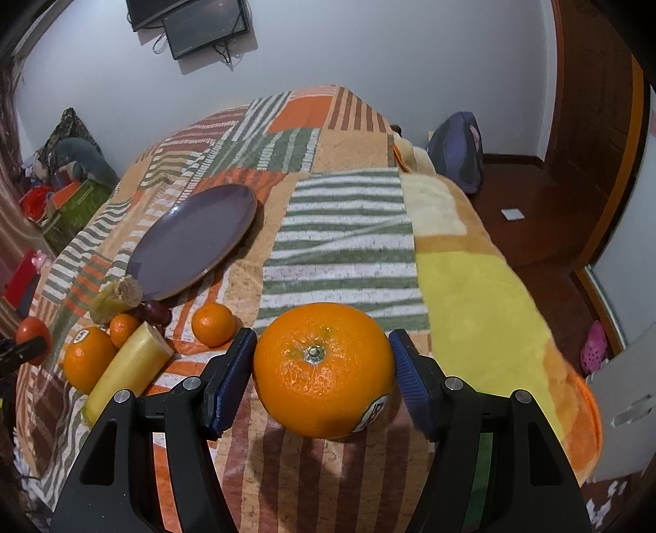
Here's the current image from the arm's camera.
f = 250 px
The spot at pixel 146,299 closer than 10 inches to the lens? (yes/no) Yes.
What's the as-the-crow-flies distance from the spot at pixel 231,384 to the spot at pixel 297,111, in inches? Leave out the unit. 19.3
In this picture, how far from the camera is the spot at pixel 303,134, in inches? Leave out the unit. 14.0
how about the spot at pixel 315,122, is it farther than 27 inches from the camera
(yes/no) No.
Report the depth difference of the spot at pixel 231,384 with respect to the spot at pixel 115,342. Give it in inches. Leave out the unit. -2.9
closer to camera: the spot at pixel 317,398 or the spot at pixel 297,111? spot at pixel 317,398
